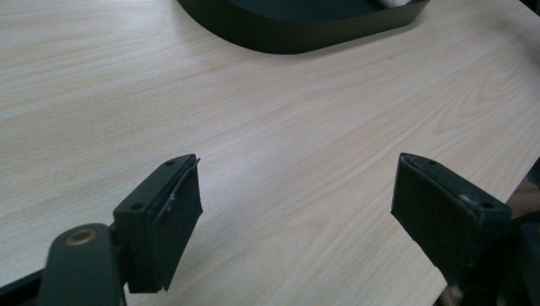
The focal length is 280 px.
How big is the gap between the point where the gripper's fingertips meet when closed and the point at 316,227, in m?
0.06

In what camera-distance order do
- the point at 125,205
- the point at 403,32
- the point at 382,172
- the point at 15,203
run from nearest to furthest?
the point at 125,205 → the point at 15,203 → the point at 382,172 → the point at 403,32

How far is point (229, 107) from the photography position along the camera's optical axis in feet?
0.57

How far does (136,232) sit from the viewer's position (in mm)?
65

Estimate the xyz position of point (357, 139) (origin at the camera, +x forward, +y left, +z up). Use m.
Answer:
(0.193, -0.062, 0.009)

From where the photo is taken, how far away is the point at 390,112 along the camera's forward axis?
0.712ft

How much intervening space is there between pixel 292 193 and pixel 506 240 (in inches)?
4.04

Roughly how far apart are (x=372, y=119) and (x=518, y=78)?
243 millimetres

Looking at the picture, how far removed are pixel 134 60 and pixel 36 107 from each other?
58 millimetres

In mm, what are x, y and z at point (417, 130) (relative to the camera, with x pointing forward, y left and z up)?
(217, -117, 17)

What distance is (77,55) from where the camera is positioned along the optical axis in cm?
16.0

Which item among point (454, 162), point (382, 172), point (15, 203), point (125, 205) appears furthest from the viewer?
point (454, 162)

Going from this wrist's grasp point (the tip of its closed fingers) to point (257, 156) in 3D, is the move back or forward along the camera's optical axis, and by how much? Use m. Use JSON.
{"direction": "forward", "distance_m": 0.051}

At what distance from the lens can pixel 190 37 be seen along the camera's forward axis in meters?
0.19

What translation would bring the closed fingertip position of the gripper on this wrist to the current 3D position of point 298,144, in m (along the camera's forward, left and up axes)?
(0.063, -0.008, 0.012)

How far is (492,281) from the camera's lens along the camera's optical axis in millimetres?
69

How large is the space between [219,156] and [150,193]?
0.08m

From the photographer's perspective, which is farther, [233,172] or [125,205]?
[233,172]

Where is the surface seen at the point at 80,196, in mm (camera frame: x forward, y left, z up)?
(125, 86, -20)

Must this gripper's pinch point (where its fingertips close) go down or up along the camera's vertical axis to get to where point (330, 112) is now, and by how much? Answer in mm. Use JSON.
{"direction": "up", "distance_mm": 35}

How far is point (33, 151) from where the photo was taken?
129 millimetres

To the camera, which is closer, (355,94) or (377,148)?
(377,148)

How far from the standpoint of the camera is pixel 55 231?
0.12 metres

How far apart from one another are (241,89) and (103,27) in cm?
9.6

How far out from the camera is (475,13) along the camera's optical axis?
0.37m

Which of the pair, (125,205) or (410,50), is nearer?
(125,205)
